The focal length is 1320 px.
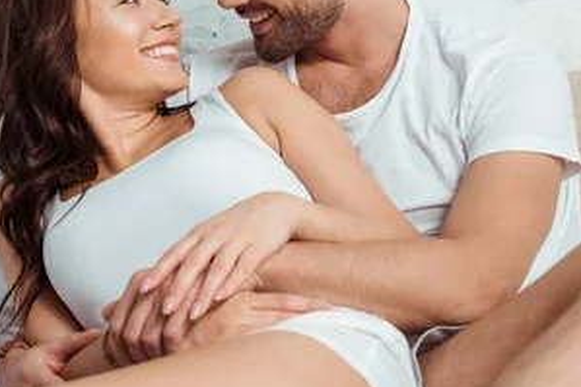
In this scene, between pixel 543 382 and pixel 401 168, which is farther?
pixel 401 168

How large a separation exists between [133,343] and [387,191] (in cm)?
54

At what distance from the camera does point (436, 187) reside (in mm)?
1811

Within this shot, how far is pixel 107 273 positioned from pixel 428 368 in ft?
1.34

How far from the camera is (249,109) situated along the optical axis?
1745 mm

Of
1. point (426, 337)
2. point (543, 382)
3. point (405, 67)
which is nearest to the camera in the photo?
point (543, 382)

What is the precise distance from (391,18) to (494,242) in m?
0.47

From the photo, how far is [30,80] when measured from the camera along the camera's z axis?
180cm

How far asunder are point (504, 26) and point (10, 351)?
37.0 inches

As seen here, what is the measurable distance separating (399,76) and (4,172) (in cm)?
58

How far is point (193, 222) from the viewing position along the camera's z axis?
5.27 ft

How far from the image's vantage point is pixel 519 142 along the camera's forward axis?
5.57ft

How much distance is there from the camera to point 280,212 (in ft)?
4.92

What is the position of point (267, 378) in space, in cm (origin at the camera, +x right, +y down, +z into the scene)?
(-2, 17, 123)

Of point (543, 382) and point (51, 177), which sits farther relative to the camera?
point (51, 177)

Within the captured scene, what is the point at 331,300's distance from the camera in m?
1.51

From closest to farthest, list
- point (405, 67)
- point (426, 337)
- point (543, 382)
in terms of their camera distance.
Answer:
point (543, 382), point (426, 337), point (405, 67)

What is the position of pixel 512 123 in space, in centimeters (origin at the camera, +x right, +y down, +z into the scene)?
(28, -9, 172)

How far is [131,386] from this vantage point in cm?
119

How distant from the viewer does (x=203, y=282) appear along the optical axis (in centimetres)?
142

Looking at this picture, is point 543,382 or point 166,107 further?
point 166,107

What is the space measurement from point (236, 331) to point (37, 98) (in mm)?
562

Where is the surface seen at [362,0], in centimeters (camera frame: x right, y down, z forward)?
(11, -28, 195)
